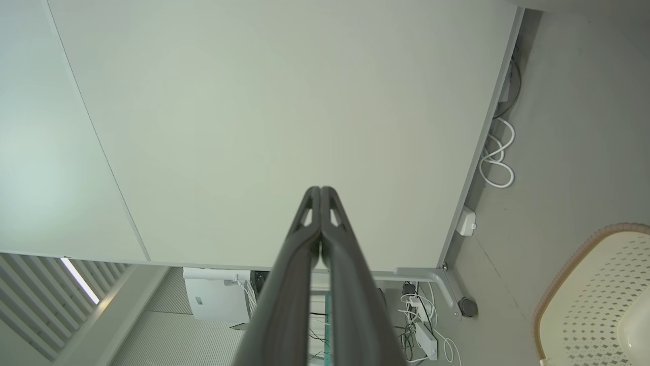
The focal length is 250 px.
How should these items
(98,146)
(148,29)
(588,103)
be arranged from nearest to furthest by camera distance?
(588,103) < (148,29) < (98,146)

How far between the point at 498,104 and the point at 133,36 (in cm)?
101.5

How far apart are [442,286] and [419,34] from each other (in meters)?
0.863

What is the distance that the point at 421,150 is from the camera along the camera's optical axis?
0.735 m

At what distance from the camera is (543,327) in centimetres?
39.6

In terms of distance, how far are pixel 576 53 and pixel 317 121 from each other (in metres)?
0.598

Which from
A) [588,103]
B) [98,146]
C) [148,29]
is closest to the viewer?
[588,103]

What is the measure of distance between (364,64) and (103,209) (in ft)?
3.276

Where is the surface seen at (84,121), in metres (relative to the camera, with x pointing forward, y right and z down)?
(0.691, -0.694, -0.176)

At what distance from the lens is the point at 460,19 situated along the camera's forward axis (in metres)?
0.568

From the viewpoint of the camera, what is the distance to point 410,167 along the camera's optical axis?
30.07 inches

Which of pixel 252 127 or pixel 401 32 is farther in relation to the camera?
pixel 252 127

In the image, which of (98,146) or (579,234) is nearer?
(579,234)

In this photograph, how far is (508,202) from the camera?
69.8cm

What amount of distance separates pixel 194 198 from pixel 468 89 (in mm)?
894

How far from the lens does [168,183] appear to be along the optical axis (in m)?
0.802

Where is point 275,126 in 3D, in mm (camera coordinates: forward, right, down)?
(706, -134, -157)

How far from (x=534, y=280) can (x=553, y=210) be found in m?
0.185

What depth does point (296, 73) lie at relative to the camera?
0.636m

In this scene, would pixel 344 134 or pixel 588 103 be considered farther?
pixel 344 134

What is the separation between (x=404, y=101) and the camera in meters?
0.667

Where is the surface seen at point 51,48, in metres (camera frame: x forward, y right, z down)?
(0.591, -0.705, -0.346)

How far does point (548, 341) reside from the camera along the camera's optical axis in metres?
0.391
